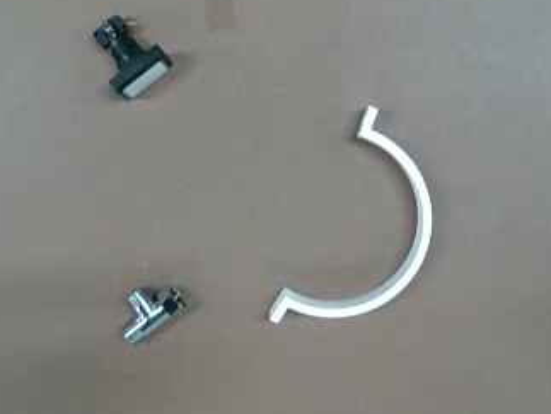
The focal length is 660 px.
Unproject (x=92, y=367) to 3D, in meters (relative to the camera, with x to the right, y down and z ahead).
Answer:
(-0.160, 0.140, 0.571)

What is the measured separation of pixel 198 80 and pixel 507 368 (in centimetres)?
35.6

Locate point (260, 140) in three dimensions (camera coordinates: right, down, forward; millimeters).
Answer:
(-14, -56, 553)

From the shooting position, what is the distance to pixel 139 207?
1.831 feet

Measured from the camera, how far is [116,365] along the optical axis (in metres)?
0.571

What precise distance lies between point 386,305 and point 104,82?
0.994 ft

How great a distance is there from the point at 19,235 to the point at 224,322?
0.631 ft

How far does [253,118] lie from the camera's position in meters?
0.551

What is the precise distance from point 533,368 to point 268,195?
0.267 metres

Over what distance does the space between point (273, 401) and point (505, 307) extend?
21.2cm

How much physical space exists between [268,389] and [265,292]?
8.5 cm

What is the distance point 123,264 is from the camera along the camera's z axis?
22.15 inches

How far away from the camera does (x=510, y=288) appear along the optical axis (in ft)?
1.851

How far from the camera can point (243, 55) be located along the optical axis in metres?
0.547

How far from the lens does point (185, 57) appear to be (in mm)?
546

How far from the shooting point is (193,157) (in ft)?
1.818

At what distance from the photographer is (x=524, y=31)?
54.5cm

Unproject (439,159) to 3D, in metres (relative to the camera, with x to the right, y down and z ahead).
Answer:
(0.134, -0.040, 0.554)
